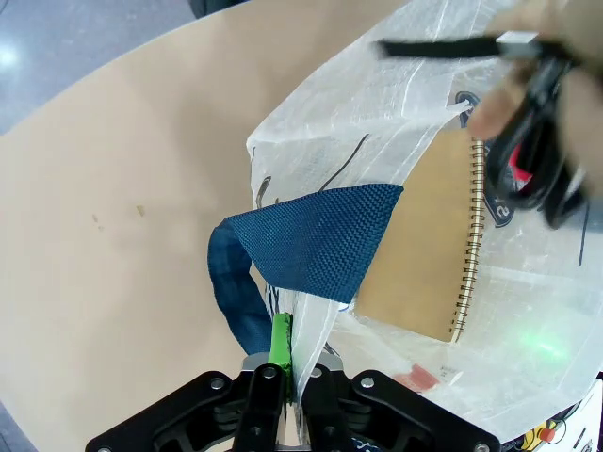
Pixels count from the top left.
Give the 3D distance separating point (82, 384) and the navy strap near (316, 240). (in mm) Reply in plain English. Straight-line distance, point (82, 384) to the navy strap near (316, 240): 394 millimetres.
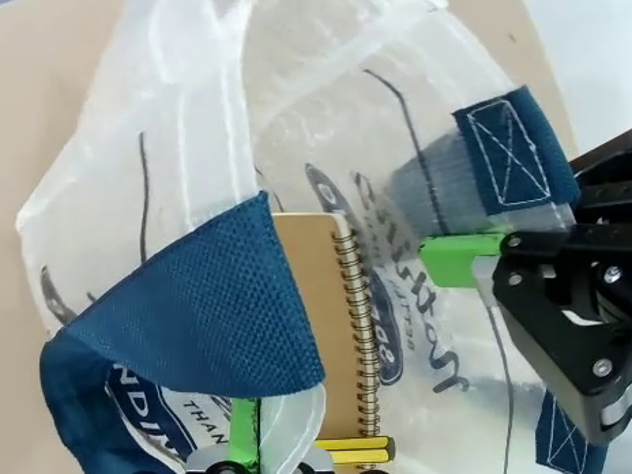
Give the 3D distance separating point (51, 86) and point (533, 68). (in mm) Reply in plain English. Straight-line distance, point (51, 86) to point (533, 68): 648 millimetres.
